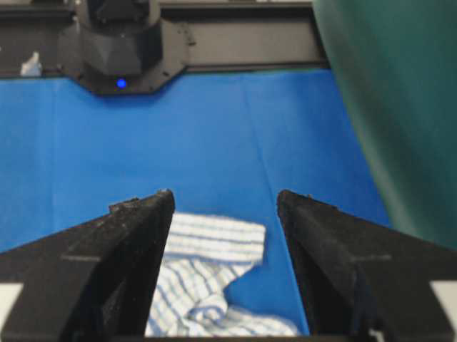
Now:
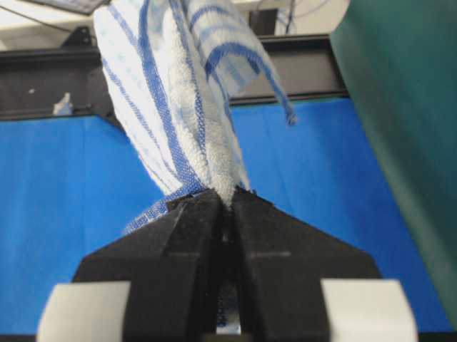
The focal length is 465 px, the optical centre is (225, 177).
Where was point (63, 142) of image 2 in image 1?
[32, 105]
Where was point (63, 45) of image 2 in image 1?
[33, 1]
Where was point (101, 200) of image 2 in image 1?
[71, 167]
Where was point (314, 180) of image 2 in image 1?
[291, 152]
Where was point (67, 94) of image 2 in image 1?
[36, 53]
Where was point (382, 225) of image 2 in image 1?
[357, 199]
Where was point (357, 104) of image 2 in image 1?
[337, 75]
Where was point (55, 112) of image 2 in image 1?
[22, 73]
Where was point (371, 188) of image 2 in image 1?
[348, 161]
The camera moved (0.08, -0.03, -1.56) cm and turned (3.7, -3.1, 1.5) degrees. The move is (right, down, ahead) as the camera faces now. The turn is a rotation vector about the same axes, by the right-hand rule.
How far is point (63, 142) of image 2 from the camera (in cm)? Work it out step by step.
Same point in image 1: (32, 105)
Lens distortion: small
With the camera's turn undone = (32, 105) rotated by (-3.7, 3.1, -1.5) degrees = (61, 141)
Shift in x = 61 − 63 = -2 px, too small to triangulate
Depth ≈ 68.4 cm
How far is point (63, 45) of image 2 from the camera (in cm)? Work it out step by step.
Same point in image 1: (33, 1)
Lens distortion: small
With the camera's turn undone = (33, 1) rotated by (-3.7, 3.1, -1.5) degrees = (62, 42)
Shift in y = 42 − 45 = -3 px, too small to triangulate
Depth ≈ 82.4 cm
